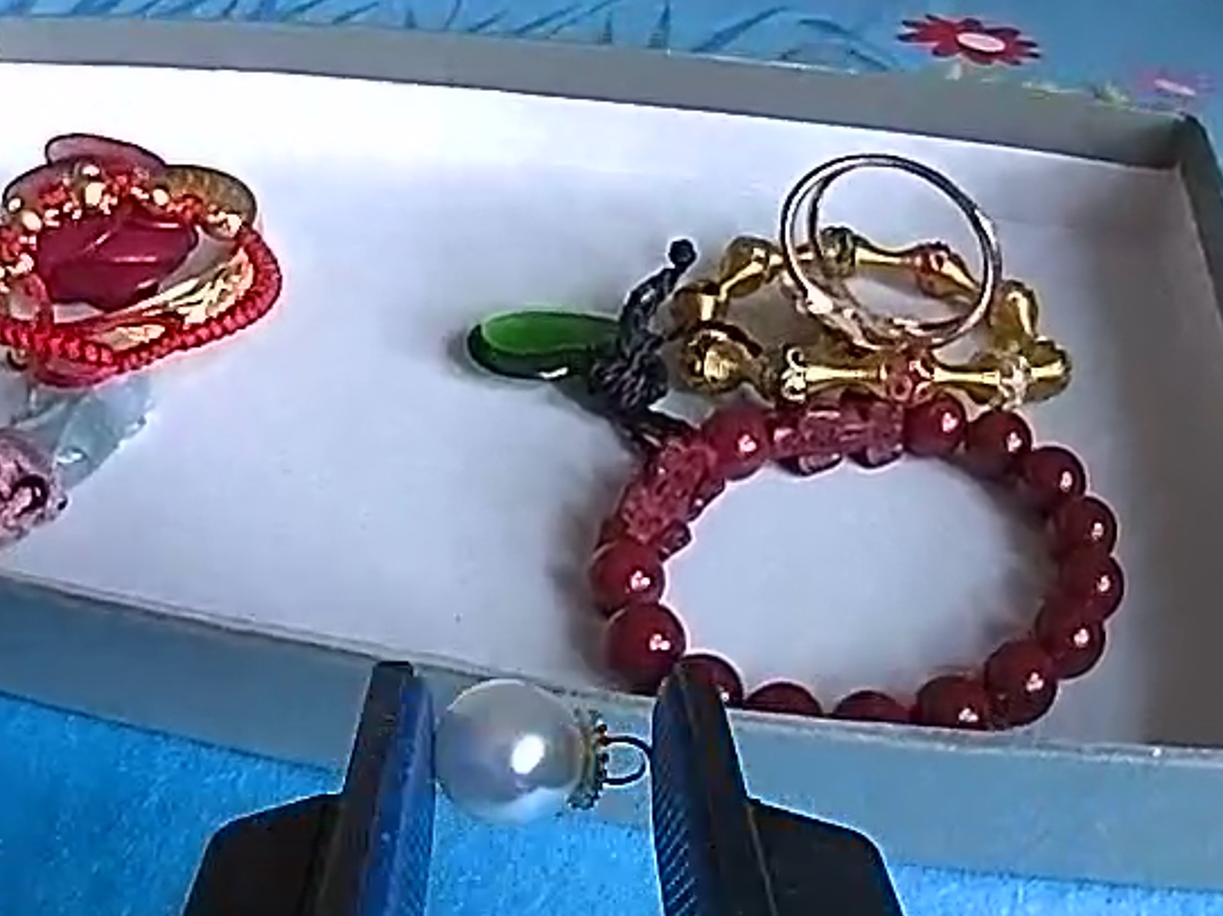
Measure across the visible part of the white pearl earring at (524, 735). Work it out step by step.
True size: about 1.3 cm
Opposite edges: (524, 682), (524, 822)
Apparent size = 822 - 682 = 140 px
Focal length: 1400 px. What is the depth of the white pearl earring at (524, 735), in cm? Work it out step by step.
Distance from the camera = focal length * true size / apparent size = 1400 * 1.3 / 140 = 13.0 cm
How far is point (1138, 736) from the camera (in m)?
0.185
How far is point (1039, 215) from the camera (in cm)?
29.1
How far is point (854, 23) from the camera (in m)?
0.390
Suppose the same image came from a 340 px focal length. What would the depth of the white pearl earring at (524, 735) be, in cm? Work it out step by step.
Distance from the camera = focal length * true size / apparent size = 340 * 1.3 / 140 = 3.2 cm
